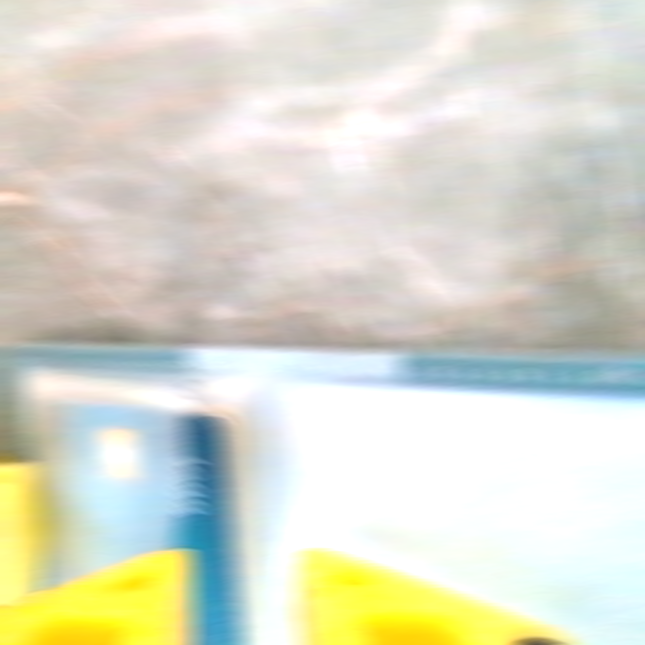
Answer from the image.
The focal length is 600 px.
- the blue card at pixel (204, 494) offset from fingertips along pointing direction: 2.6cm
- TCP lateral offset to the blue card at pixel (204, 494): left: 0.8cm
